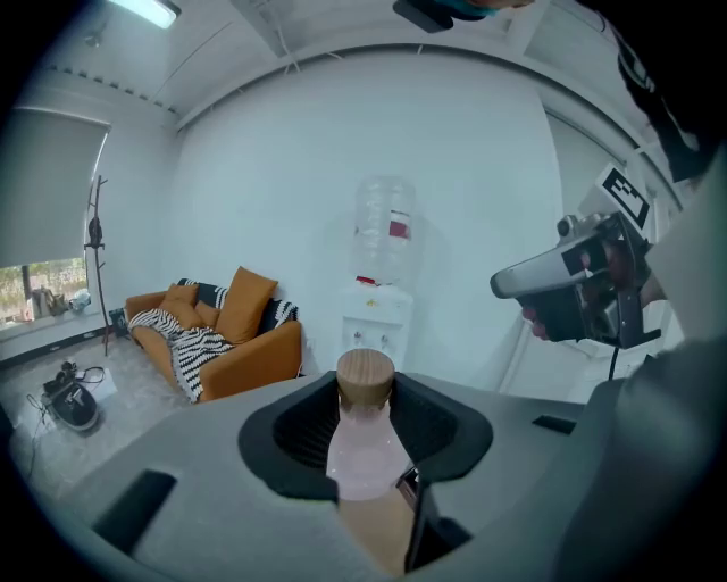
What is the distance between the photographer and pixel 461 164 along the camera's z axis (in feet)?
2.545

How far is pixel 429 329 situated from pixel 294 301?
2.898 feet

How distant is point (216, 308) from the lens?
113.5cm

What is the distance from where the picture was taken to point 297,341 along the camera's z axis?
3.569 feet

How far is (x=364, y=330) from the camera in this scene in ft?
2.284

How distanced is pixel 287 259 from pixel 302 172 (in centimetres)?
59.8

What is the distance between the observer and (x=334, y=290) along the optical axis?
104.0 centimetres

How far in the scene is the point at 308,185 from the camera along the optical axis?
0.977 m

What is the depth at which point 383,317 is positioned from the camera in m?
0.668

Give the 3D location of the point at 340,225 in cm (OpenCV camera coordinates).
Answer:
(-14.1, -37.7, 97.4)

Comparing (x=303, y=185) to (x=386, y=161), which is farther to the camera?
(x=303, y=185)

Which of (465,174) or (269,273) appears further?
(269,273)

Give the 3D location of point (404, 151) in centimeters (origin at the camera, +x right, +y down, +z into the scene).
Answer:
(24.0, -80.4, 83.0)

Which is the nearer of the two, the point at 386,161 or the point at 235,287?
the point at 386,161

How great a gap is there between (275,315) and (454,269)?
44.74 inches

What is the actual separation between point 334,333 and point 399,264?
2.101 feet

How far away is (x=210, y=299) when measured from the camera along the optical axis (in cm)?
117.7

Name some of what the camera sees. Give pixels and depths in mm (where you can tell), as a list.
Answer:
- water dispenser [381,306]
- orange sofa [257,360]: 722 mm
- round wooden lid [367,382]
- small container [367,445]
